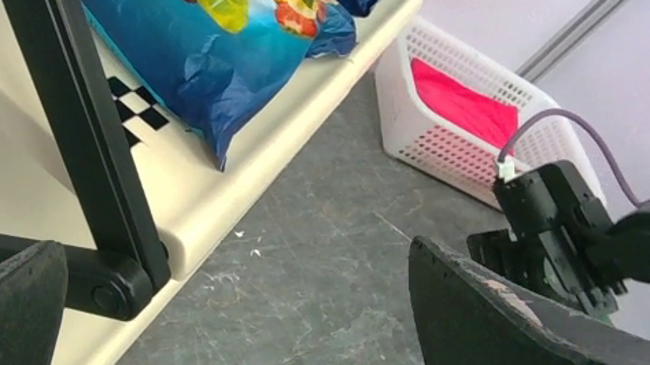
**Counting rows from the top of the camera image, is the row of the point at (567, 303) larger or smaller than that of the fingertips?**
larger

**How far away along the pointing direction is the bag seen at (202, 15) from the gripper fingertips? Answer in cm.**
16.5 centimetres

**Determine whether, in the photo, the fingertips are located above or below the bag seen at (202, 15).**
below

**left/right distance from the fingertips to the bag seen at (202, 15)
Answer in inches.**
0.7 inches to the left

